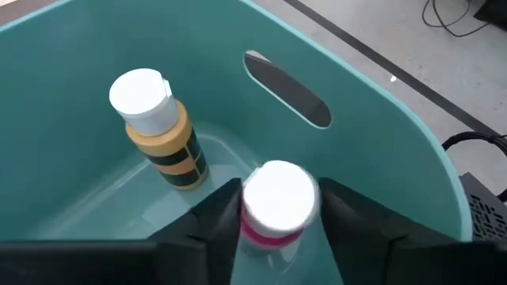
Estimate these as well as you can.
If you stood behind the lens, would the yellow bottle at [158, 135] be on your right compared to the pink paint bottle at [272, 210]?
no
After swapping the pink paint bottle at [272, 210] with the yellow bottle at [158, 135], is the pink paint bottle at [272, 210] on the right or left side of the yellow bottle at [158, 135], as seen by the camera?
left
